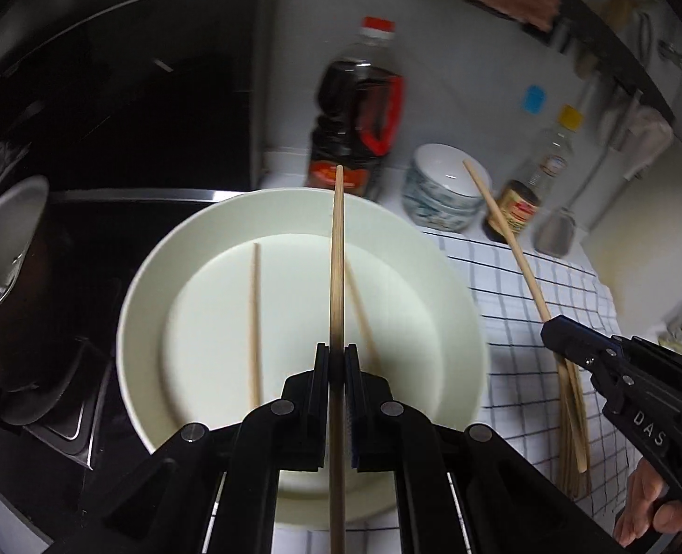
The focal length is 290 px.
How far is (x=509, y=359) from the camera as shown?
11.83 inches

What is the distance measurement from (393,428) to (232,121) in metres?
0.344

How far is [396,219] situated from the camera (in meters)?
0.283

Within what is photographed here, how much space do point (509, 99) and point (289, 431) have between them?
47.5 cm

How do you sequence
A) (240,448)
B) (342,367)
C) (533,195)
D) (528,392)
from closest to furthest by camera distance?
(240,448) < (342,367) < (528,392) < (533,195)

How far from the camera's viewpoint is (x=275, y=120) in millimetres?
369

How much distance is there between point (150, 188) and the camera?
0.350 metres

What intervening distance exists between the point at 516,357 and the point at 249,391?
0.311 m

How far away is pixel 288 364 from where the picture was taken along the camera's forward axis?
0.232 metres

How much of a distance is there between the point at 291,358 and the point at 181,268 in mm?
134

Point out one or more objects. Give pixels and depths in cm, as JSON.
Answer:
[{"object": "white plate", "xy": [149, 295], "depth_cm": 20.2}]

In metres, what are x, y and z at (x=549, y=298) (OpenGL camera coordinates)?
(0.337, -0.034, -0.376)

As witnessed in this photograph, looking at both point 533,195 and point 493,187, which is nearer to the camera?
point 533,195

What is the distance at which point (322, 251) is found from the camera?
0.310 meters

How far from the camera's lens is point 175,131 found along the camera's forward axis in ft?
0.937

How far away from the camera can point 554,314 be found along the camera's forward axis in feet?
1.186

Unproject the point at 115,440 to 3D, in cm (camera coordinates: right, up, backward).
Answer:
(-20.7, -15.0, -17.0)

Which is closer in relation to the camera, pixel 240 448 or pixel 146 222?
pixel 240 448
